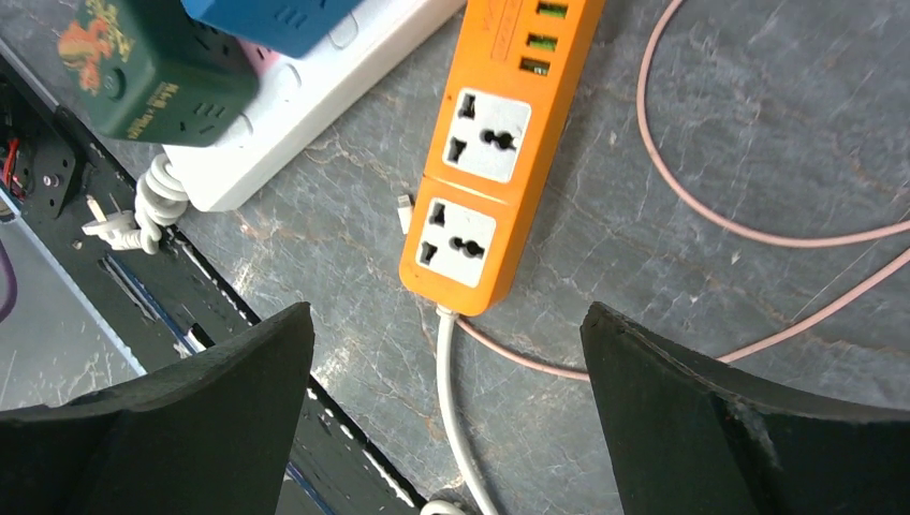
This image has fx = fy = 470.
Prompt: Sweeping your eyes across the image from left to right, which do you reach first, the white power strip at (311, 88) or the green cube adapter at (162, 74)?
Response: the green cube adapter

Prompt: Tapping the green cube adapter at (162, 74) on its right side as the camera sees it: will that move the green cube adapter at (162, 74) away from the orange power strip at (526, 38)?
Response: yes

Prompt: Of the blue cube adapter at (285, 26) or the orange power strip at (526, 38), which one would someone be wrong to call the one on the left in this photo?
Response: the orange power strip

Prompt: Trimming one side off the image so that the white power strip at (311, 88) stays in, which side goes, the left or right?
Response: right

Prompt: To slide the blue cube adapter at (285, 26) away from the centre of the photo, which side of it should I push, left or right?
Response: right

